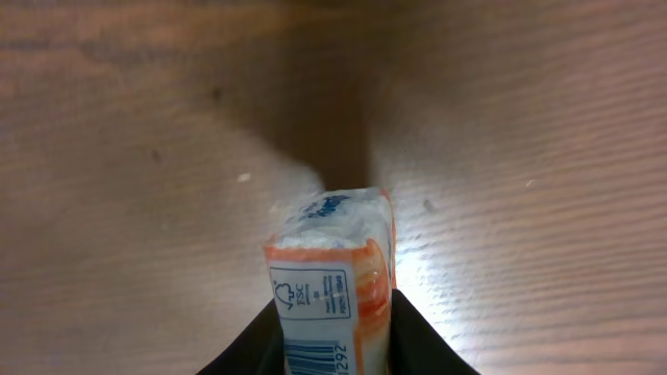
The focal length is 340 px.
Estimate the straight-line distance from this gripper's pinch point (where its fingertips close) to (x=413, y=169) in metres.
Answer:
0.066

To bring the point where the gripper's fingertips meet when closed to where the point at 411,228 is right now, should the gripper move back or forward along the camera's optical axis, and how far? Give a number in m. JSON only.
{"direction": "forward", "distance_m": 0.048}

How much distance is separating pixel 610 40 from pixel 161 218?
189 mm

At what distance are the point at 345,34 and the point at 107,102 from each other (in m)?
0.099

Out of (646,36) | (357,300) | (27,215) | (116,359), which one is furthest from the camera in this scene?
(116,359)

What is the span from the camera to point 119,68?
131 mm

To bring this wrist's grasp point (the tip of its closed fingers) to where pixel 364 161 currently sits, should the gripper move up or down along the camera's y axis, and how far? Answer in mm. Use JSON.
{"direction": "up", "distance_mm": 44}

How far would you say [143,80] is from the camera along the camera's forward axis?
13.2 centimetres

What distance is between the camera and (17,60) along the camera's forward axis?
13.3cm

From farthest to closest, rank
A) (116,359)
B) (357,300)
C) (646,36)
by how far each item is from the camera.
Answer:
1. (116,359)
2. (646,36)
3. (357,300)

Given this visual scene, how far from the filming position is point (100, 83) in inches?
5.25

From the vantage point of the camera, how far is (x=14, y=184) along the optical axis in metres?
0.148

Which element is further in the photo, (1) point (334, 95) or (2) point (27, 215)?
(2) point (27, 215)

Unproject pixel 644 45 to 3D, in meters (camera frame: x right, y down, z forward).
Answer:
(0.109, -0.051, 0.119)

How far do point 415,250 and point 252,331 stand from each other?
0.304ft

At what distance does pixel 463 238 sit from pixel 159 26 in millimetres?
147

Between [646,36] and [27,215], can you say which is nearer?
[646,36]

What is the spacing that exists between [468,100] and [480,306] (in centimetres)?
9.2

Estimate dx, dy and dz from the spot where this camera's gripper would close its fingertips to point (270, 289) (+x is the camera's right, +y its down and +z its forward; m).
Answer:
(-0.029, 0.013, 0.061)

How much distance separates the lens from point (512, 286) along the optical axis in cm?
14.9

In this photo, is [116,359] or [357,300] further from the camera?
[116,359]

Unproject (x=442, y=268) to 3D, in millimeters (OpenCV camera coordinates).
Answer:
(47, 35, 148)

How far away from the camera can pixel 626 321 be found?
151mm

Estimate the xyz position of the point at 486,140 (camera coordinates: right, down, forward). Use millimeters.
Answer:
(58, -19, 131)

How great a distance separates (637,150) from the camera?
5.08 inches

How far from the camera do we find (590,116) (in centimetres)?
12.6

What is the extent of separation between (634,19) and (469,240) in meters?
0.097
